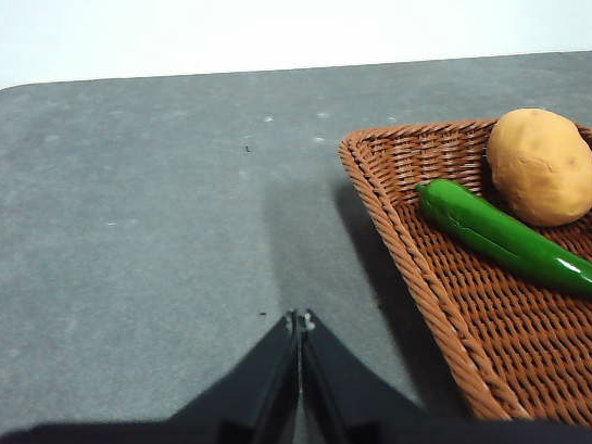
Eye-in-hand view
**Question:** what is distance of the spot at (464,390) to the camera
(A) 461 mm
(B) 292 mm
(C) 727 mm
(D) 185 mm
**Answer:** D

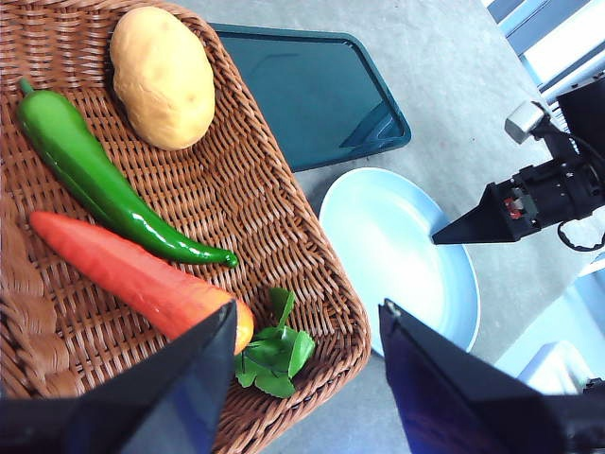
**Question:** what is distance of the spot at (162,154) to the camera
(A) 95 mm
(B) 325 mm
(C) 176 mm
(D) 52 mm
**Answer:** B

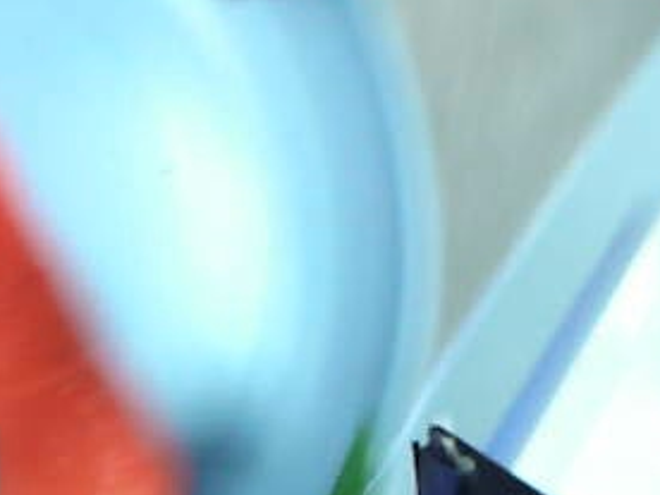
**Question:** what is distance of the spot at (460,343) to the camera
(A) 1335 mm
(B) 369 mm
(C) 702 mm
**Answer:** B

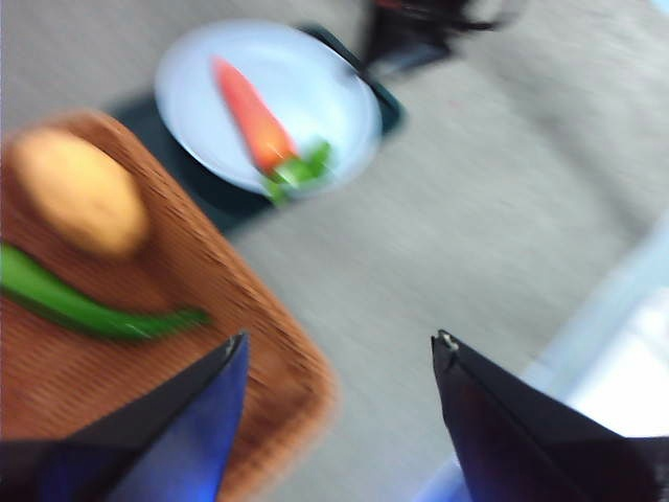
**Question:** what is distance of the spot at (639,294) to the camera
(A) 1032 mm
(B) 231 mm
(C) 488 mm
**Answer:** C

